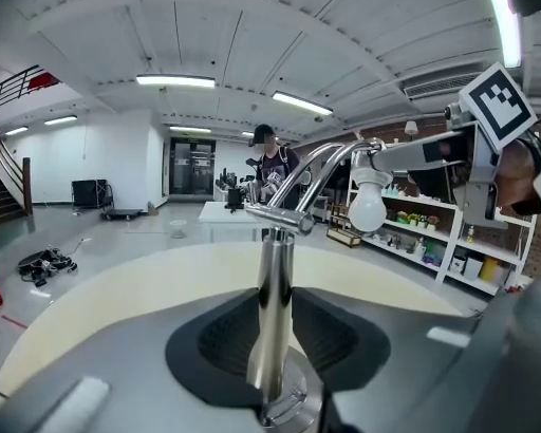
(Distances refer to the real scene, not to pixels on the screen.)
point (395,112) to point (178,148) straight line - 6.06 meters
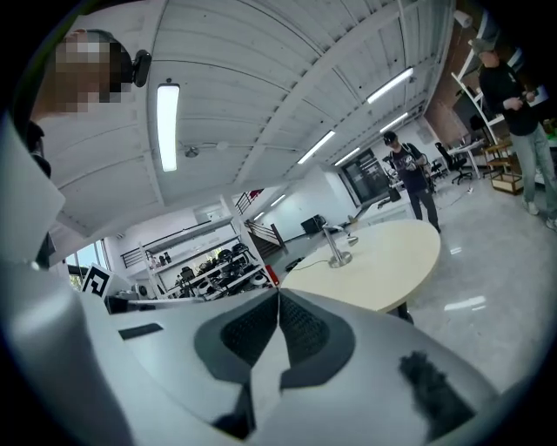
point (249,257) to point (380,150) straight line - 6.20 meters
